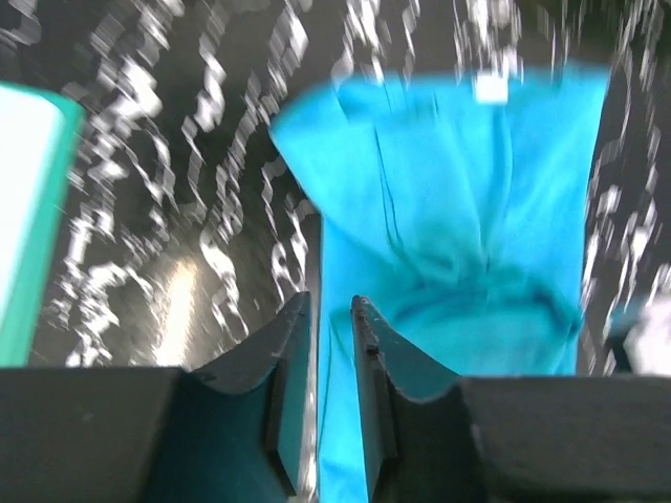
the spot at pixel x=213, y=167 depth from viewpoint (meters) = 0.313
the spot at pixel x=362, y=202 camera range (meters) = 0.317
Distance (the spot at pixel x=578, y=131, the spot at pixel x=236, y=187) (meters) = 0.286
the spot at pixel x=382, y=326 compared to the spot at pixel x=236, y=187, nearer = spot at pixel x=382, y=326
